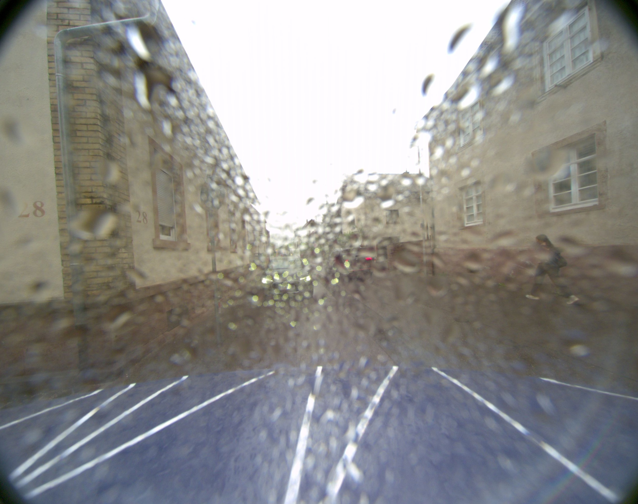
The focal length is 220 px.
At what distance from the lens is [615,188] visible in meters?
4.36

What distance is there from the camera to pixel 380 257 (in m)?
21.2

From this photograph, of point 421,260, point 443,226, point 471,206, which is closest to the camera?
point 471,206

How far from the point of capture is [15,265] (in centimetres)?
276

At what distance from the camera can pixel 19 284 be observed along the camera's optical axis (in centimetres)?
277

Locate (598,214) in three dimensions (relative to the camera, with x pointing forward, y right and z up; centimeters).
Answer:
(457, 569, 82)

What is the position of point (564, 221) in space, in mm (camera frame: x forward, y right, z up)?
(5187, 5659, 769)

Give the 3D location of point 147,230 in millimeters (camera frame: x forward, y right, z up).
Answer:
(3993, -3076, 422)

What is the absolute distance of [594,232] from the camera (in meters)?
4.67

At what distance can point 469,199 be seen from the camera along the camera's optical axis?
8197 millimetres

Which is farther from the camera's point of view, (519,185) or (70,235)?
(519,185)

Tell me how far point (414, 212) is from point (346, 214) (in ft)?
25.8

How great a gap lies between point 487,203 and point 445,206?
2.13 meters

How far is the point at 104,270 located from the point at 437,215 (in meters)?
10.8

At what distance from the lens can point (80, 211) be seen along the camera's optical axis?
2.82 metres

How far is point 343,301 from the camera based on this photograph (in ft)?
24.7

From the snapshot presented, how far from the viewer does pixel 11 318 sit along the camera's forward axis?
107 inches

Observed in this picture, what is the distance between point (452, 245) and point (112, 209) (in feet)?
33.2

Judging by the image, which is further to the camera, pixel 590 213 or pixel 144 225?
pixel 590 213

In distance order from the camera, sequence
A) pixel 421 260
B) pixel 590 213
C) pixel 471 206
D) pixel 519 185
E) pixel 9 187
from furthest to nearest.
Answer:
1. pixel 421 260
2. pixel 471 206
3. pixel 519 185
4. pixel 590 213
5. pixel 9 187

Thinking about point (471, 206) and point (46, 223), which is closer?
point (46, 223)

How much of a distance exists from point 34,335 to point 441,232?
11.3 meters

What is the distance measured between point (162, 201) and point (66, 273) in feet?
8.39
